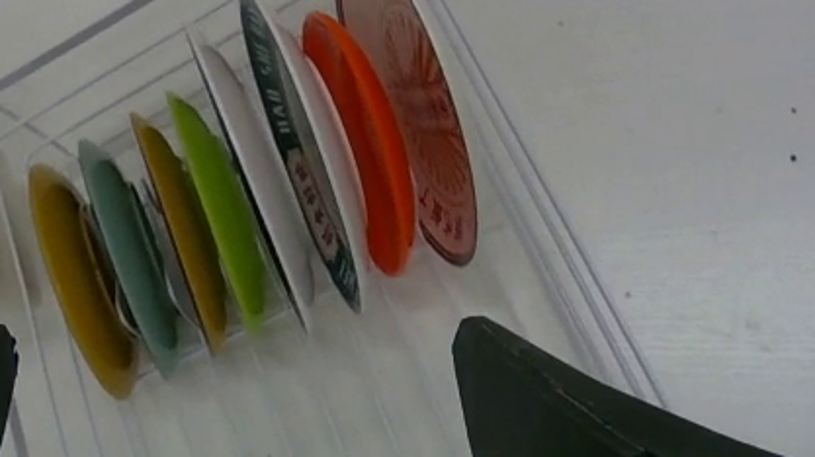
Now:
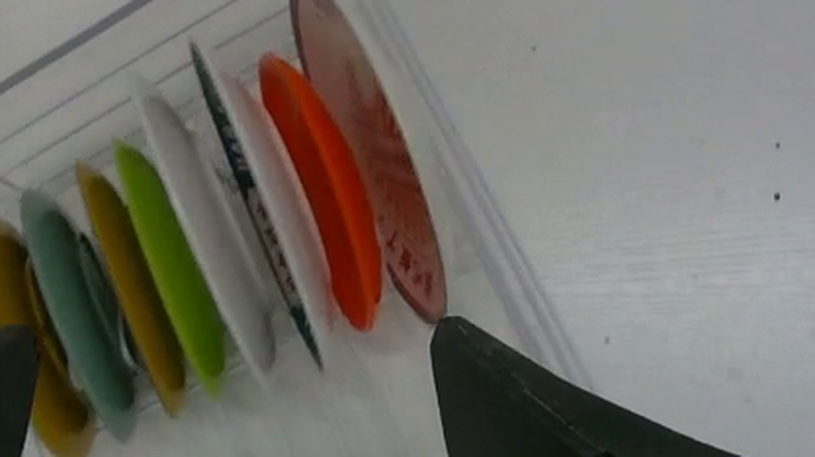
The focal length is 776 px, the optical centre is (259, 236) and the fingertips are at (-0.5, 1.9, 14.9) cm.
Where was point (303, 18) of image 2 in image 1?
out of view
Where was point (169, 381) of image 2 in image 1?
[214, 321]
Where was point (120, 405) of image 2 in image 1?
[166, 343]
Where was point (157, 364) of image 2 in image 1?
[205, 303]
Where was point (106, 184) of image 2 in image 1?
[160, 136]
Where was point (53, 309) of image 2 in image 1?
[110, 249]
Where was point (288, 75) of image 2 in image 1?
[333, 30]
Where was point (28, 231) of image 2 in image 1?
[85, 177]
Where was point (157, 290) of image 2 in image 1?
[206, 229]
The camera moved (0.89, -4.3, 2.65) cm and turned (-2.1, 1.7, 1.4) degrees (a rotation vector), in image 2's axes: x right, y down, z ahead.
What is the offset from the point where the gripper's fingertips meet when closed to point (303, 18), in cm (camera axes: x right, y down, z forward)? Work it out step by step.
In image 1: out of view, so can't triangulate
Depth by eye: about 35.8 cm
Right of the camera = (x - centre x) * depth / focal length = (303 - 259) * 35.8 / 776 = 2.0 cm
Down from the camera = (y - centre y) * depth / focal length = (18 - 236) * 35.8 / 776 = -10.1 cm
From the fingertips = (right, down, depth) - fingertips = (2.0, -10.1, 35.8) - (-0.5, 1.9, 14.9) = (2.5, -12.0, 20.9) cm
Between the fingers? no
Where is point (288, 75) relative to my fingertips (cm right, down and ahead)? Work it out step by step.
In image 1: (333, 30)
Lens distortion: small
Without the rotation = (333, 30) rotated by (2.1, -1.7, -1.4) degrees = (305, -2)
Parallax in y = -2 - 75 = -77 px
Pixels from centre = -2 - 236 = -238 px
Depth = (focal length * move down - pixels from centre * move ahead) / parallax = (776 * (-4.3) - (-238) * 2.65) / (-77) = (-3336.8 - (-630.7)) / (-77) = -2706.1 / (-77) = 35.1 cm
Right of the camera = (x - centre x) * depth / focal length = (288 - 259) * 35.1 / 776 = 1.3 cm
Down from the camera = (y - centre y) * depth / focal length = (75 - 236) * 35.1 / 776 = -7.3 cm
From the fingertips = (right, down, depth) - fingertips = (1.3, -7.3, 35.1) - (-0.5, 1.9, 14.9) = (1.8, -9.2, 20.2) cm
Between the fingers? no
